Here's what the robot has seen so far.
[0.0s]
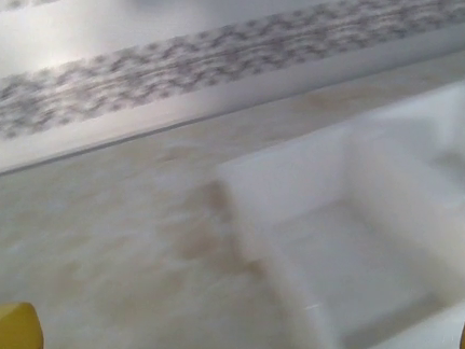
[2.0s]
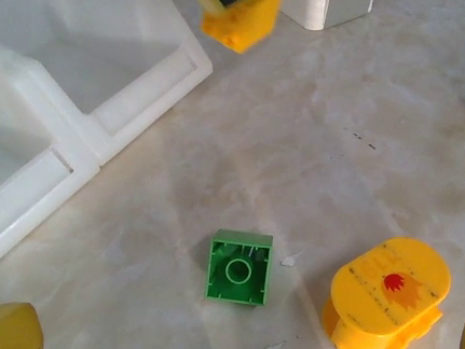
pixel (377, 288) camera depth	20 cm
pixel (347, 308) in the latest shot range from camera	19 cm
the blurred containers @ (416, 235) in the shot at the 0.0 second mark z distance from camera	30 cm
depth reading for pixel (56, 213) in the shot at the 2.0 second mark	27 cm
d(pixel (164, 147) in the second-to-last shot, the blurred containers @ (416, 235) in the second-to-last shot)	30 cm
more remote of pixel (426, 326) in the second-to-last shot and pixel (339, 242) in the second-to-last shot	pixel (339, 242) in the second-to-last shot
